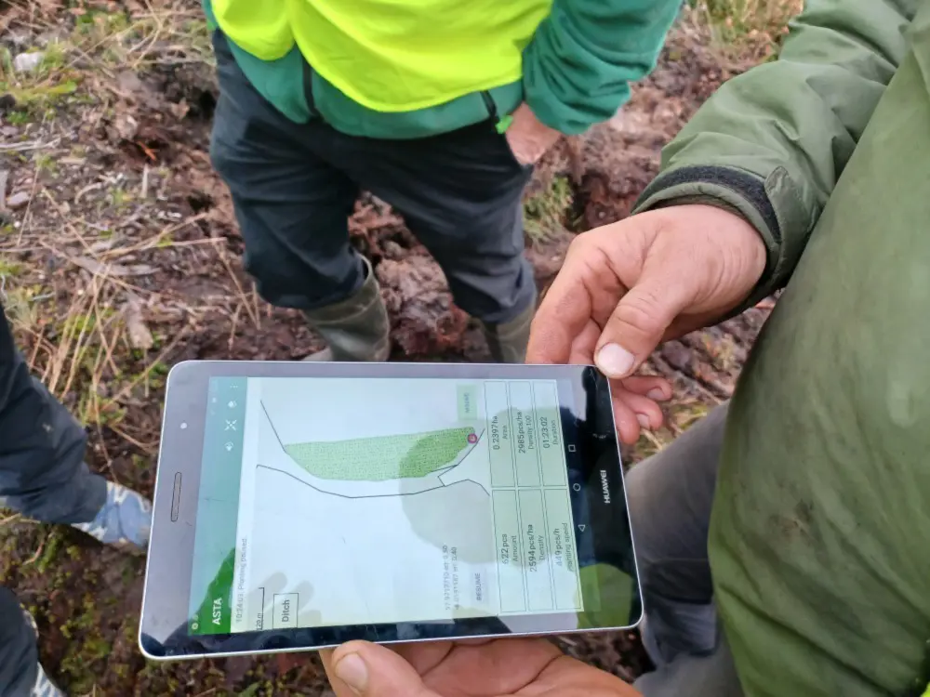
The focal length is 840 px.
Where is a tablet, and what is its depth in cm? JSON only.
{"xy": [385, 506], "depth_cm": 36.4}
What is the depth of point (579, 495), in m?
0.374
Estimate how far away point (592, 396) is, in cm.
38.9
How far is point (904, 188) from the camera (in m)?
0.279
